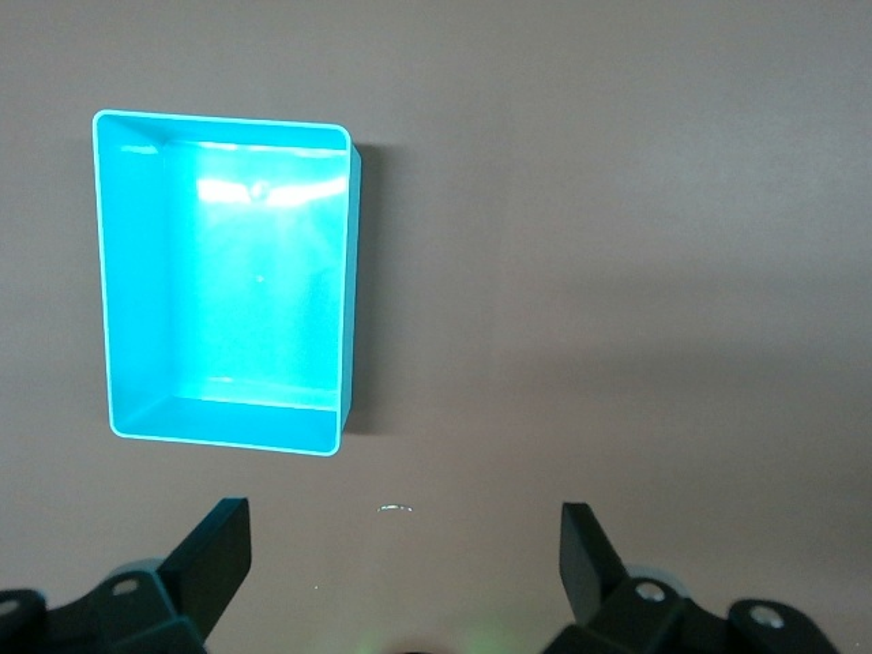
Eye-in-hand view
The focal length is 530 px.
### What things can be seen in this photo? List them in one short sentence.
A bright blue rectangular bin on a plain grey-brown surface, with two black gripper fingers at the bottom edge.

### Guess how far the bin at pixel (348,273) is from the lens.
20.6 inches.

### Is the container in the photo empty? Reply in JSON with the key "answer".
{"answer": "yes"}

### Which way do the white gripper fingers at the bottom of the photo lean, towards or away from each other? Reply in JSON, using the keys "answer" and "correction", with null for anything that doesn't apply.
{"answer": null, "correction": "The gripper fingers are black, not white."}

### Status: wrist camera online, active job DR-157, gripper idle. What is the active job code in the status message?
DR-157

